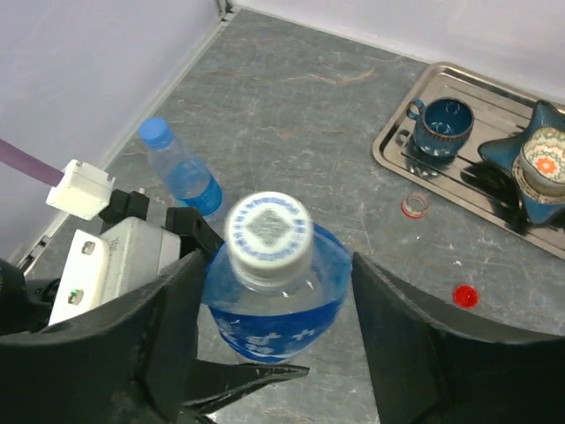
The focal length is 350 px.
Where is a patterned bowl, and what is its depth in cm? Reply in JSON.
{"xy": [542, 154], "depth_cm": 50.7}
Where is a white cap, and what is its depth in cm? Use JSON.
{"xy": [269, 227], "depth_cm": 11.8}
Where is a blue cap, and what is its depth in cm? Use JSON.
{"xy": [155, 132], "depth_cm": 37.3}
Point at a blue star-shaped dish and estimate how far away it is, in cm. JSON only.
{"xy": [500, 152], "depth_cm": 52.3}
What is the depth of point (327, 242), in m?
0.164
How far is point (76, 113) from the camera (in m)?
0.611
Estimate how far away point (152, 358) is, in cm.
8.9
